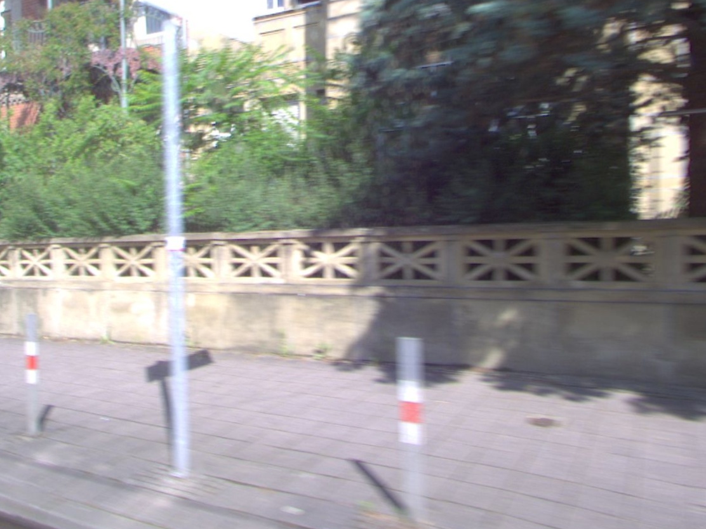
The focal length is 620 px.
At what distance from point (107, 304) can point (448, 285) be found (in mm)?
4555

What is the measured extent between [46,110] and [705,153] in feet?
41.5

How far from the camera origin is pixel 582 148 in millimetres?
8997

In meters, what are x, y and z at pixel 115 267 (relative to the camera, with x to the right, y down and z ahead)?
(-3.18, 0.04, 8.10)

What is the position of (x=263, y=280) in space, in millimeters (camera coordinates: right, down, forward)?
(-1052, 172, 7165)

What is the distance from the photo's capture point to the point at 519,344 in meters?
6.13

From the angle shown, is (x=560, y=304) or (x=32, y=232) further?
(x=32, y=232)

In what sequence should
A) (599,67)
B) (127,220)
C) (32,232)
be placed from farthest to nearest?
(32,232), (127,220), (599,67)

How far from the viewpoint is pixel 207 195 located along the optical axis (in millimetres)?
8298

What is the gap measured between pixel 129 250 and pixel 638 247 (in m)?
6.50

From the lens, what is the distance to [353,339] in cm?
675

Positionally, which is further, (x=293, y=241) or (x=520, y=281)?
(x=293, y=241)

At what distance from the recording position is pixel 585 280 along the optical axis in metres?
6.41

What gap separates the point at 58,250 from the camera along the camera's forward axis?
842 centimetres

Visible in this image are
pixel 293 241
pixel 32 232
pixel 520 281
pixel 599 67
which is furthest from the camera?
pixel 32 232

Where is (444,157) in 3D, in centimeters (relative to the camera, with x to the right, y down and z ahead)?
(113, -129, 794)

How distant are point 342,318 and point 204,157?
3.25 m

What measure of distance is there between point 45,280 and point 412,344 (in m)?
5.40

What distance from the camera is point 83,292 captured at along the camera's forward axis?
8245 mm

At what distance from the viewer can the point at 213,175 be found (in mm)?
7643

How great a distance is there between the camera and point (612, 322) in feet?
19.2

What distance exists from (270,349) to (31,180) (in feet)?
13.9

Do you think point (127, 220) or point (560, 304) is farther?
point (127, 220)
